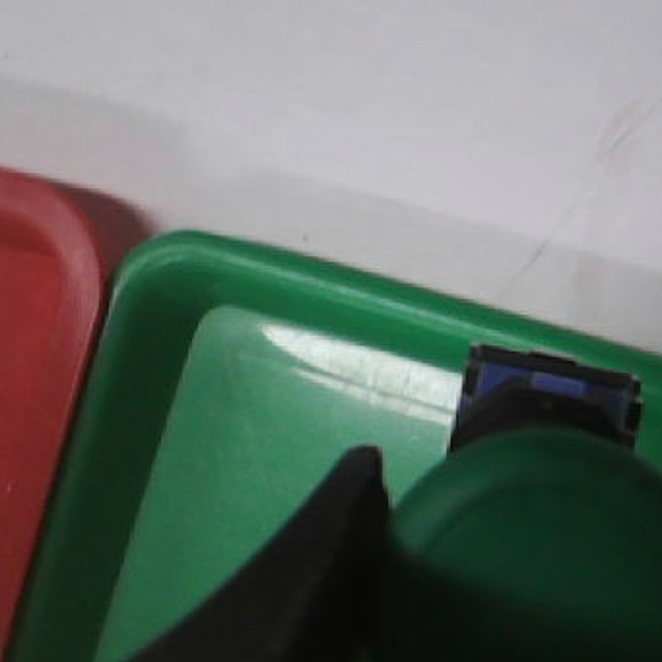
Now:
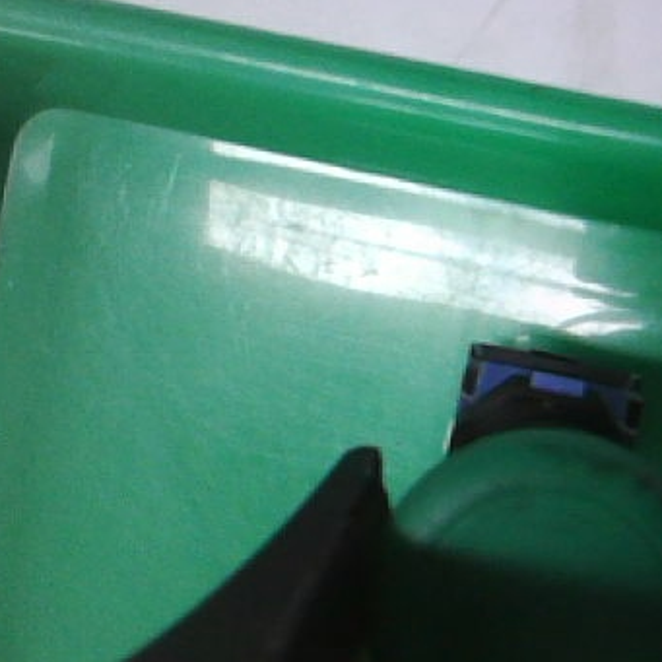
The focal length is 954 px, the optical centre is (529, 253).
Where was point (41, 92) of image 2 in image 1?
[219, 296]
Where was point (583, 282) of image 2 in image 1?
hidden
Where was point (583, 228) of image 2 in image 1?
hidden
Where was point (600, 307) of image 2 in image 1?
hidden
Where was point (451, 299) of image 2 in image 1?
hidden
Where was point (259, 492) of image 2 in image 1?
hidden
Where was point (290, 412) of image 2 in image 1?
hidden
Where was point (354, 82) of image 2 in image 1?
[438, 319]
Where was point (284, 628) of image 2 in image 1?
on the gripper
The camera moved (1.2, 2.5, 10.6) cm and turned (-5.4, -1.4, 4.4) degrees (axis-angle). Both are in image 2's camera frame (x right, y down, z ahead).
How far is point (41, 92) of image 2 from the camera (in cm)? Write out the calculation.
Same point in image 1: (219, 296)
Lens distortion: small
Without the rotation = (219, 296) rotated by (5.4, 1.4, -4.4) degrees = (246, 229)
Shift in x = 246 - 41 = 205 px
Pixels from centre = 246 - 529 = -283 px
Depth = (focal length * move right - pixels from centre * move ahead) / shift = (954 * 1.2 - (-283) * 10.6) / 205 = (1144.8 - (-2999.8)) / 205 = 4144.6 / 205 = 20.2 cm
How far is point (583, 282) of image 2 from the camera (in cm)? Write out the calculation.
Same point in image 1: hidden, so can't triangulate
Depth by eye ~ 18.9 cm
